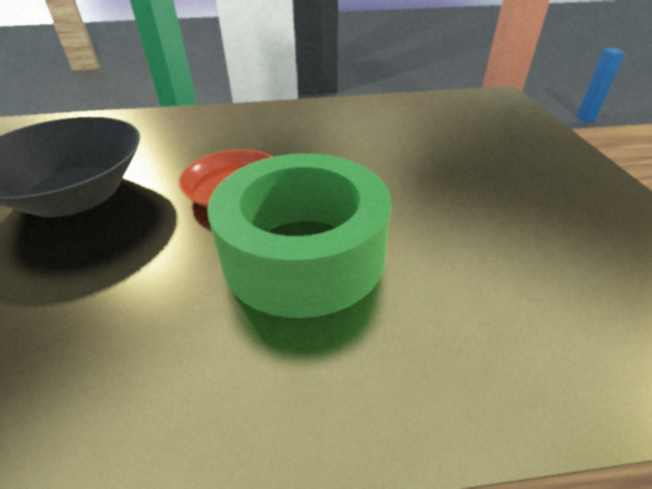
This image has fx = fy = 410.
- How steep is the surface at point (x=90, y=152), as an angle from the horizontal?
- 50°
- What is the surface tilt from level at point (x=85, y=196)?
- 51°
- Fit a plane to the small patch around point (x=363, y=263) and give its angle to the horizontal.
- 90°
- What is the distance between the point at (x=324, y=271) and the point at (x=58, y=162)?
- 0.301 metres
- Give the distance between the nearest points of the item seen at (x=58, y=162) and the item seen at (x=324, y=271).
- 0.096 metres
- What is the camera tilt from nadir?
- 49°
